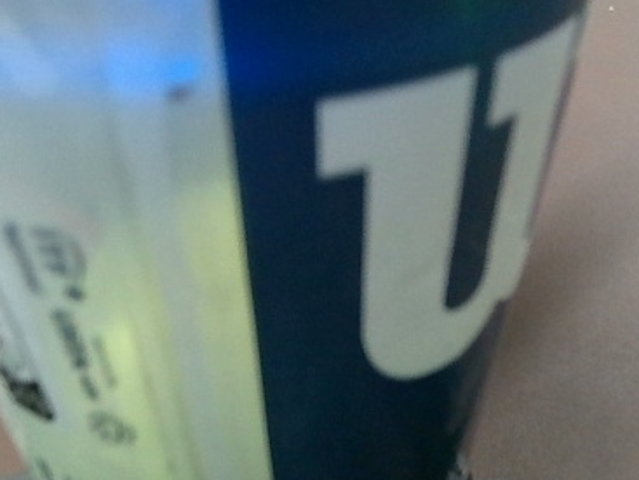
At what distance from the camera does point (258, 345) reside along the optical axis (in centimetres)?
6.3

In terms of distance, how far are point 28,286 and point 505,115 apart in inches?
1.80

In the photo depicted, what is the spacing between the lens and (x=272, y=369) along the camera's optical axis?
6.5 centimetres

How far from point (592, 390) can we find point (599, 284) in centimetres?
5.8

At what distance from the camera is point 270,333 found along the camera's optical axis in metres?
0.062

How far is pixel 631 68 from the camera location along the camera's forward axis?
1.436 feet

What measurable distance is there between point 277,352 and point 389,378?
1.4 centimetres

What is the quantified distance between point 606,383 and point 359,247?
0.780ft

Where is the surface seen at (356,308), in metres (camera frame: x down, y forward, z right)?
(0.006, 0.064, 0.003)

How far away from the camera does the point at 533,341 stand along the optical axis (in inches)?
10.84

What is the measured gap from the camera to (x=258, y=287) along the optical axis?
0.060 m

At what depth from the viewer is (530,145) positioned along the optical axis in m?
0.065

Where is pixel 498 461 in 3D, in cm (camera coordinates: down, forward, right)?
(7.7, 23.8, 6.2)

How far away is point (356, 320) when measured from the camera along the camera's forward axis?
0.064 m

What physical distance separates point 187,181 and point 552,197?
12.34 inches

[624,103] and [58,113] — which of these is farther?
[624,103]

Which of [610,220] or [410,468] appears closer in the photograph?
[410,468]

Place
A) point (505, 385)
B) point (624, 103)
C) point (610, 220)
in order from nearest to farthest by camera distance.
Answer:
point (505, 385), point (610, 220), point (624, 103)

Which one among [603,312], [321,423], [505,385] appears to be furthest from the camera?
[603,312]

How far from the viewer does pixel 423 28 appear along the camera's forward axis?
53 millimetres

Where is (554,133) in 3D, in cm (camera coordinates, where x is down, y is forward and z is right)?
(-1.1, 7.0, 2.4)

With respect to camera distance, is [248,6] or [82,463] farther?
[82,463]
